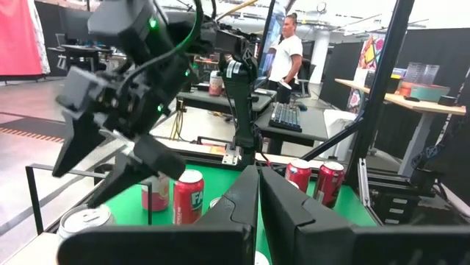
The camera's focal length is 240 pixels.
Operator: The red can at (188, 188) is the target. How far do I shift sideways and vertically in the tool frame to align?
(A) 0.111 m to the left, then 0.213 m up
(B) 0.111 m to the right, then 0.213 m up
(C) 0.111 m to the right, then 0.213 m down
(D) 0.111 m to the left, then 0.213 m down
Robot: D
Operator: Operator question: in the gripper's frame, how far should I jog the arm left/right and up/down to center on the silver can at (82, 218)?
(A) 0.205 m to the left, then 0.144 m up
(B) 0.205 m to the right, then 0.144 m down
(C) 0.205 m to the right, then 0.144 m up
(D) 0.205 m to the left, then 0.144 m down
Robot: D
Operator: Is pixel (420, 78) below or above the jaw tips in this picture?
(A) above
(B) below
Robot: A
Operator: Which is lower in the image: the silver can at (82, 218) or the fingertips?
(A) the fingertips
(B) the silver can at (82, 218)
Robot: B
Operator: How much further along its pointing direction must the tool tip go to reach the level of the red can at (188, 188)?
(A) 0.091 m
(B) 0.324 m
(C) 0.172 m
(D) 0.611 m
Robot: B
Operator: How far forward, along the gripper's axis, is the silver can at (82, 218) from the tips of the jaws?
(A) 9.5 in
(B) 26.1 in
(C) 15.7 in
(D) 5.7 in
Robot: D
